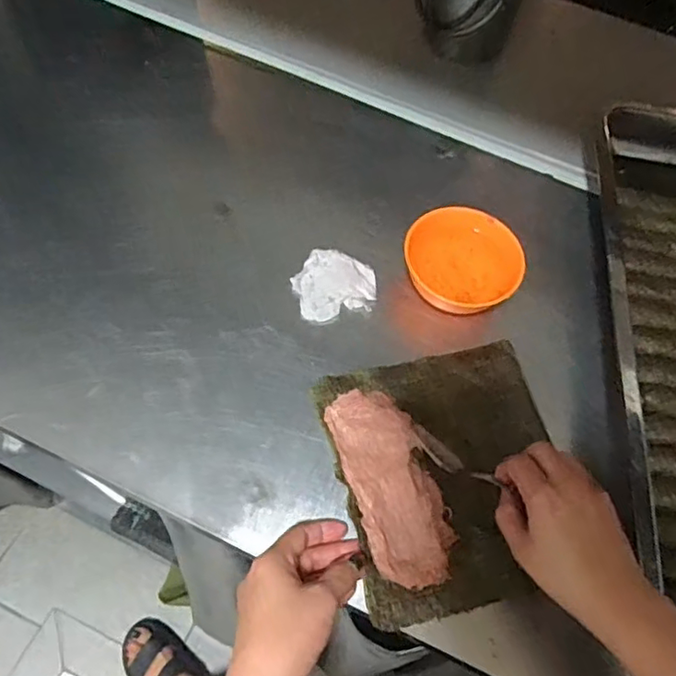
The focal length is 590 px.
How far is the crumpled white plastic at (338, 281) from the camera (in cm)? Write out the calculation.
Endpoints: (290, 285), (376, 285)
Actual size ≈ 8.0 cm
Apparent size = 376 − 290 = 86 px
Distance from the camera = focal length × actual size ÷ apparent size = 590 × 8.0 ÷ 86 = 54.9 cm
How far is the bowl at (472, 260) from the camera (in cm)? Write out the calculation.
Endpoints: (404, 260), (526, 260)
Actual size ≈ 11.2 cm
Apparent size = 526 − 404 = 122 px
Distance from the camera = focal length × actual size ÷ apparent size = 590 × 11.2 ÷ 122 = 54.2 cm
